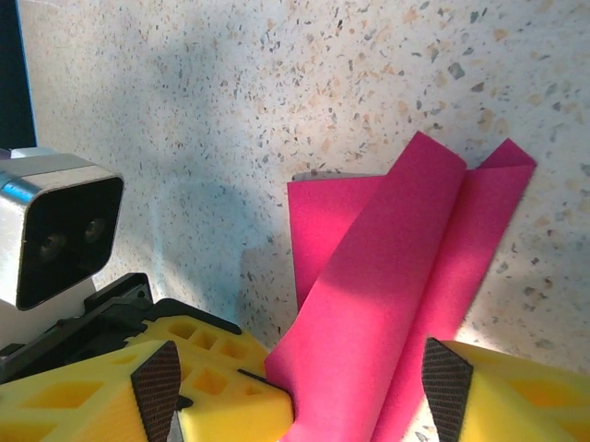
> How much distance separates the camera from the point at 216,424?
Roughly 0.113 m
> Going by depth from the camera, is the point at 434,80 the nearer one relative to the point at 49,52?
Yes
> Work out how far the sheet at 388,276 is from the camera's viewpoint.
Roughly 0.100 m
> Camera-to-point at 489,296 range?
Roughly 0.096 m
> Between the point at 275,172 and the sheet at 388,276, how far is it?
Roughly 0.073 m
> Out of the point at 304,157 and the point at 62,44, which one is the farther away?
The point at 62,44
